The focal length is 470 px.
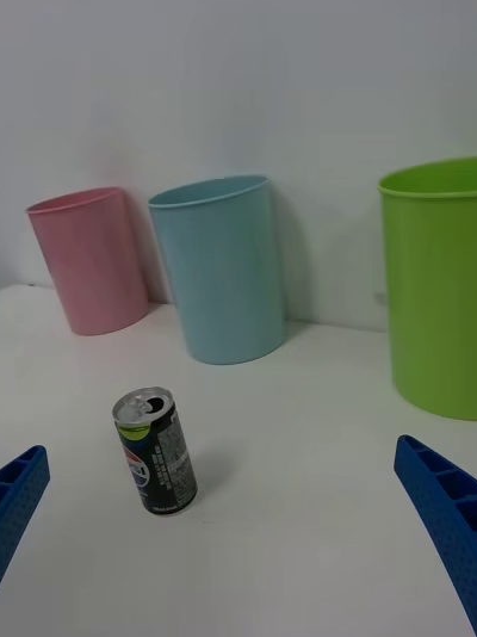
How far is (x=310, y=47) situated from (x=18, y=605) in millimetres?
622

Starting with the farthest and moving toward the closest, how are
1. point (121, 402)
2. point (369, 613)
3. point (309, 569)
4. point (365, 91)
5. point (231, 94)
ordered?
point (231, 94) → point (365, 91) → point (121, 402) → point (309, 569) → point (369, 613)

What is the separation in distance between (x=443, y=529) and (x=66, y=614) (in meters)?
0.333

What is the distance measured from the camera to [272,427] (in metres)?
0.501

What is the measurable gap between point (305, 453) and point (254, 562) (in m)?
0.126

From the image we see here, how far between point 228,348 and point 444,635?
39.9cm

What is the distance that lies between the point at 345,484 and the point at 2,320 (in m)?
0.814

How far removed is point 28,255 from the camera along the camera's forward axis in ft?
3.597

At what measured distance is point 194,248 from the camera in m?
0.570

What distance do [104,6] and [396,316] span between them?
1.996ft

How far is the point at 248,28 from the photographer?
57.1 cm

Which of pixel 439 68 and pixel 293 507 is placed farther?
pixel 439 68

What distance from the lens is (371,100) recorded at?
530mm

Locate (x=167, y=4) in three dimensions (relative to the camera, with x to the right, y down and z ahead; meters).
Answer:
(-0.094, -0.418, 0.616)

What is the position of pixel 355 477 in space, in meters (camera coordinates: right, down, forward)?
(0.104, 0.141, 0.418)

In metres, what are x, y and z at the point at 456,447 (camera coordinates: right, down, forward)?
(0.197, 0.118, 0.430)

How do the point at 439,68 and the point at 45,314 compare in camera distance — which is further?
the point at 45,314

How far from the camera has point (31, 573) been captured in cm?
37.5

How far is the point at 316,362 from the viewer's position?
60.8cm

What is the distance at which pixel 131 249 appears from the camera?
812 mm

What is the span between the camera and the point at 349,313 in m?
0.667

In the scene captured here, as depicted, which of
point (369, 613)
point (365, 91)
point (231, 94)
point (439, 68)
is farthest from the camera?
point (231, 94)
